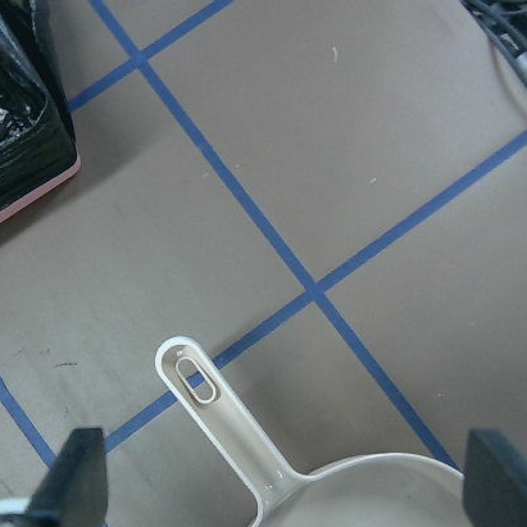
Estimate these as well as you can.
gripper opening for the dustpan handle: 0.036 meters.
the dustpan handle longest dimension: 0.145 meters.
